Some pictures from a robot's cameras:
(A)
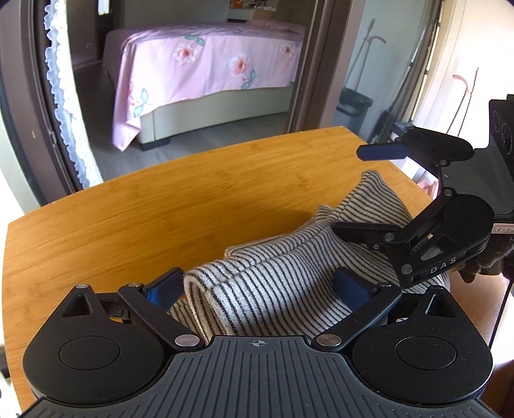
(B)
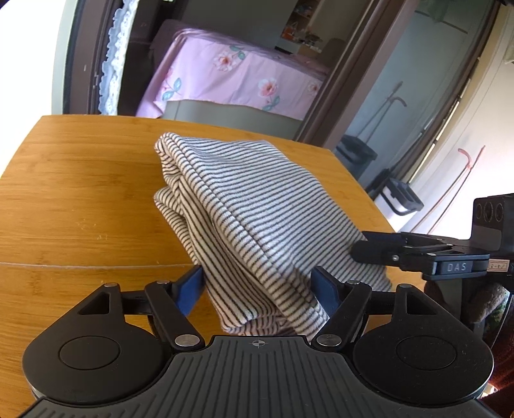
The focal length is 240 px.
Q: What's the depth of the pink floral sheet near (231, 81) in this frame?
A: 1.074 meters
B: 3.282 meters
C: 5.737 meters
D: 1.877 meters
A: A: 1.074 meters
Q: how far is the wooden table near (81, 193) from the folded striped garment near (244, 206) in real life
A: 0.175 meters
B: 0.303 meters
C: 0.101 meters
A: A: 0.175 meters
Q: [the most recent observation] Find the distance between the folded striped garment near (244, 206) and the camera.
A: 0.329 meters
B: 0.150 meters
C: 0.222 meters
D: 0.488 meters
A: B: 0.150 meters
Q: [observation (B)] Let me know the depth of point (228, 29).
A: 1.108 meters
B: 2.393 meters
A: B: 2.393 meters
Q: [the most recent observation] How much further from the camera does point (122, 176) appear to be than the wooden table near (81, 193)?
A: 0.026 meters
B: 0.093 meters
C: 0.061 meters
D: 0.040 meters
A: D: 0.040 meters
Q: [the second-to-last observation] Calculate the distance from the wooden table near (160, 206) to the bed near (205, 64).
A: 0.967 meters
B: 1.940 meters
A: A: 0.967 meters
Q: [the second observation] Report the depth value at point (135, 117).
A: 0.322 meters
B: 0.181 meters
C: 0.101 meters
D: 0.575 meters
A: A: 0.322 meters
